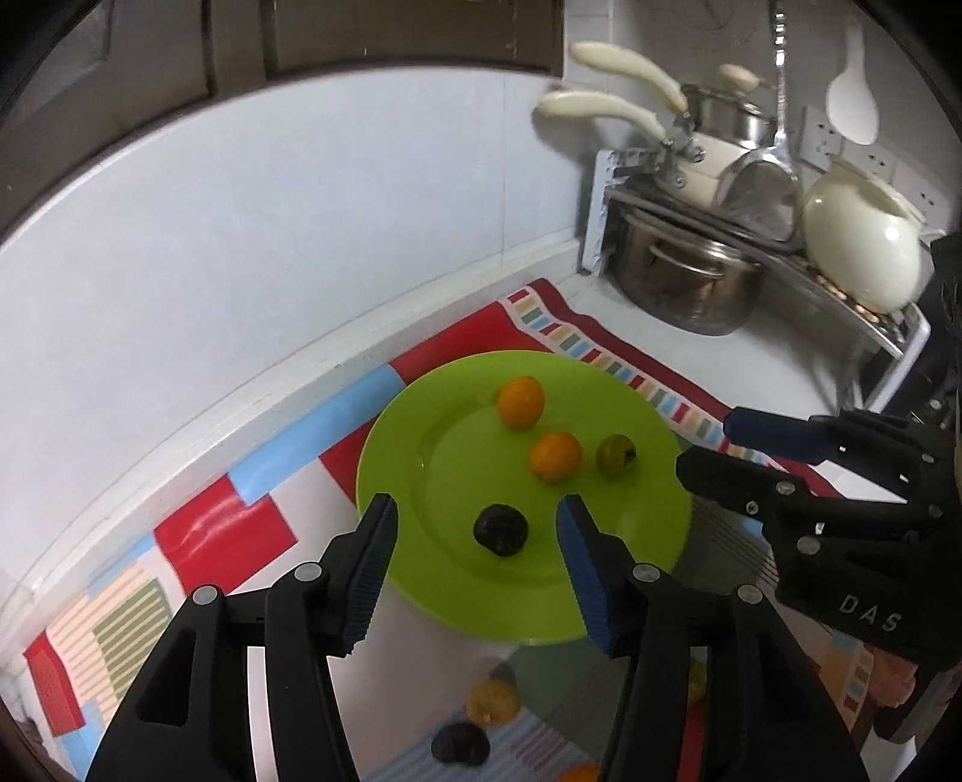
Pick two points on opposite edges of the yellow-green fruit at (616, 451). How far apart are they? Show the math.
Real size ≈ 3.0 cm
Edge pixels: (599, 471), (629, 437)
Size in the image = sqrt((629 - 599)^2 + (471 - 437)^2) = 45 px
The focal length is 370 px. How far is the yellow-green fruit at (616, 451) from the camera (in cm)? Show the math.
Depth = focal length * real size / size in the image = 370 * 3.0 / 45 = 24.7 cm
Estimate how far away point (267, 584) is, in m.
0.193
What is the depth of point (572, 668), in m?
0.164
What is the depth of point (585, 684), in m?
0.156
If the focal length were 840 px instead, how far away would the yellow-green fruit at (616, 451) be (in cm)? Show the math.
Depth = focal length * real size / size in the image = 840 * 3.0 / 45 = 56.0 cm
